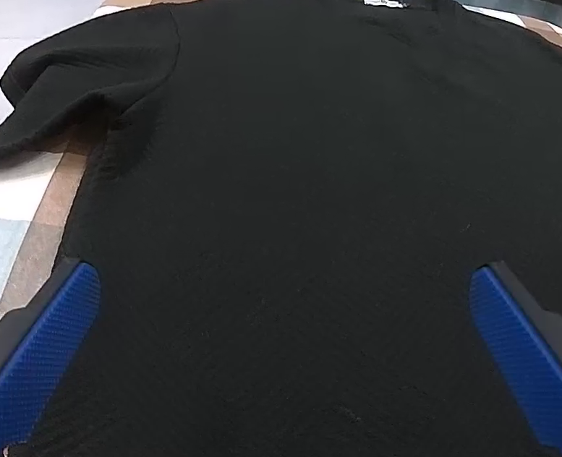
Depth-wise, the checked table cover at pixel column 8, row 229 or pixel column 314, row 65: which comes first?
The checked table cover at pixel column 8, row 229 is the nearer one.
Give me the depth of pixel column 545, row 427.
The camera is 7.2 centimeters from pixel column 545, row 427.
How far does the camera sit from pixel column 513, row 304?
Approximately 9.2 centimeters.
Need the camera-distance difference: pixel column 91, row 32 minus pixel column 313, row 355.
Approximately 17.1 centimeters.
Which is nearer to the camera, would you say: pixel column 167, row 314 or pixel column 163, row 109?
Pixel column 167, row 314 is closer.
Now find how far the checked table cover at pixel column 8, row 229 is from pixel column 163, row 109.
Just about 14.3 centimeters.
